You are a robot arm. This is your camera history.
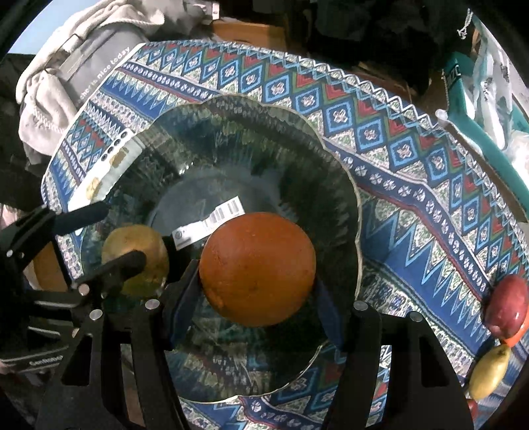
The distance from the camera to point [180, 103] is 228 millimeters.
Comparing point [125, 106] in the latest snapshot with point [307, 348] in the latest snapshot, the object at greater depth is point [125, 106] in the latest snapshot.
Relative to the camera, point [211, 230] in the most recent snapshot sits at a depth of 178 millimeters.
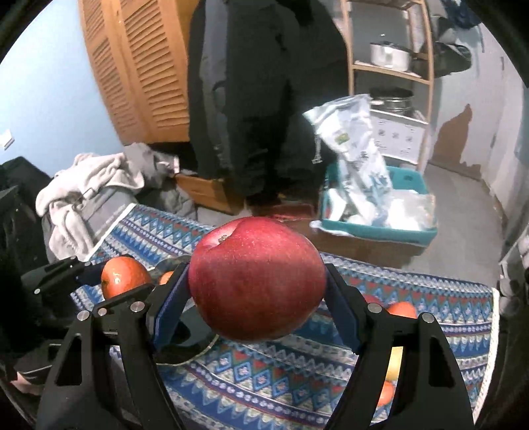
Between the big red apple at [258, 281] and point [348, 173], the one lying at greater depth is point [348, 173].
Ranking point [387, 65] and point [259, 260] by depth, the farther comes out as point [387, 65].
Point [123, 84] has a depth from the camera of 682 millimeters.
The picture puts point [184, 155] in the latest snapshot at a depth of 1057 millimeters.
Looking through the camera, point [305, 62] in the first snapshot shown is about 181 millimeters away.
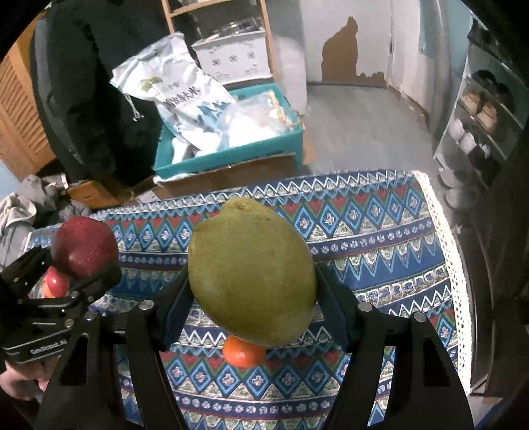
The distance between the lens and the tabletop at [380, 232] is 252 millimeters.
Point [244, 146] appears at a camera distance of 413 millimeters.
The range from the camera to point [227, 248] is 84 millimeters.
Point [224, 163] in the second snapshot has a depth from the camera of 690 millimeters.
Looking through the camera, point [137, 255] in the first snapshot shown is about 126 millimeters away.
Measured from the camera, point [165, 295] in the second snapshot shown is 80 millimeters away.
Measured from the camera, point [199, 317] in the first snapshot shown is 162 millimeters away.
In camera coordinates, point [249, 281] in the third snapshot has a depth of 79 millimeters.
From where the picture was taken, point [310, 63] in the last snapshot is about 1136 millimeters away.
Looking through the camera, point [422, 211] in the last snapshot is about 236 millimeters away.
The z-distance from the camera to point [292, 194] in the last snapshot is 292 millimeters.
